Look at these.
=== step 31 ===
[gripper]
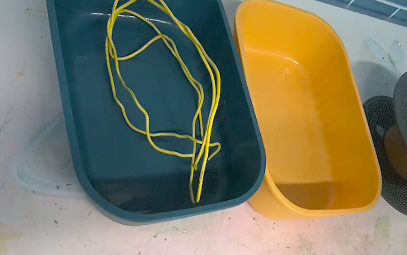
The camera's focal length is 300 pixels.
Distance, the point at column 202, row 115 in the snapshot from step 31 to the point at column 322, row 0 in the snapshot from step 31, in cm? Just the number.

40

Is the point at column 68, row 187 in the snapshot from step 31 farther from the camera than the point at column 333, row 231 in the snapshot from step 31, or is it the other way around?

point at column 333, row 231 in the snapshot from step 31

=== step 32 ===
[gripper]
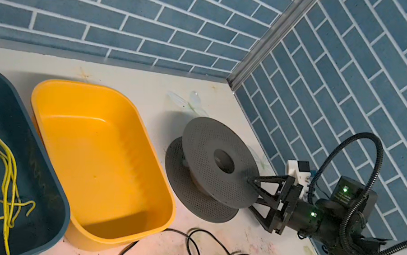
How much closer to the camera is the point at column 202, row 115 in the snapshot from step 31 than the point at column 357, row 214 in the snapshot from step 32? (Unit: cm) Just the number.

14

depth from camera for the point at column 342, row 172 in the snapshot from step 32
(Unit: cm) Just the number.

78

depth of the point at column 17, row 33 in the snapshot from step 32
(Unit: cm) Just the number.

58

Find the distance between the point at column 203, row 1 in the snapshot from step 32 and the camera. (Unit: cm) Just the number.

72

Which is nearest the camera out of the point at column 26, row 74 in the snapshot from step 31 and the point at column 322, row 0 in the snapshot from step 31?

point at column 26, row 74 in the snapshot from step 31

